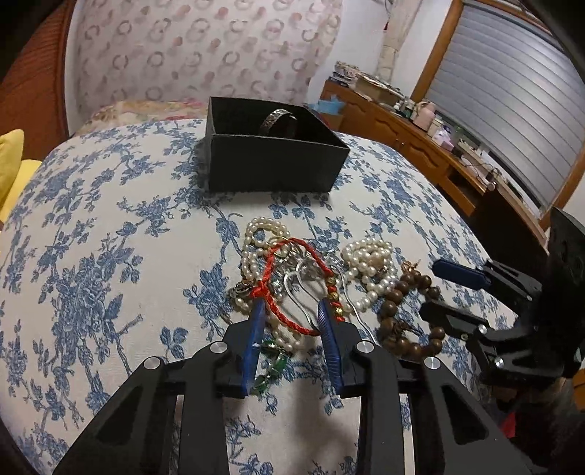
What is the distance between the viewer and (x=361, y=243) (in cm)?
19.4

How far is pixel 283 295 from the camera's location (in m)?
0.15

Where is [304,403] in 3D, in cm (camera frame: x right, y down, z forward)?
(0.7, 8.7, 10.4)

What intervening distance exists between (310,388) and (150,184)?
8.28 inches

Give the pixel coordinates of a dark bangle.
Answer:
[277,121]

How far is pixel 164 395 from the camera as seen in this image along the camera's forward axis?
5.5 cm

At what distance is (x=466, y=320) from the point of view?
0.368 feet

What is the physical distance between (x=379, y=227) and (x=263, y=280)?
0.492ft

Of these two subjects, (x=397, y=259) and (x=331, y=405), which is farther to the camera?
(x=397, y=259)

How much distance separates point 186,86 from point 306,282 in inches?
81.70

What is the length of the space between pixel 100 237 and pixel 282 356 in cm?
15.9

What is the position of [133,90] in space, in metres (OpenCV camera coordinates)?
(-1.331, -1.328, 1.161)

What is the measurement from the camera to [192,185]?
189mm

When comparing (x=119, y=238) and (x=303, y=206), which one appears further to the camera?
(x=303, y=206)

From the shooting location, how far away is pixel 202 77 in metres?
1.38

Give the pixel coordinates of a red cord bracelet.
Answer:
[289, 323]

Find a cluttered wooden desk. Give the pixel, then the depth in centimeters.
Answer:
(420, 139), 116.1 centimeters

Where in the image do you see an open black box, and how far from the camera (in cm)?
(270, 164), 18.4 cm

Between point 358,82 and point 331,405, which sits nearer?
point 331,405

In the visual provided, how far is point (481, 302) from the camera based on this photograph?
0.20 meters

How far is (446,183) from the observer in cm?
106.4
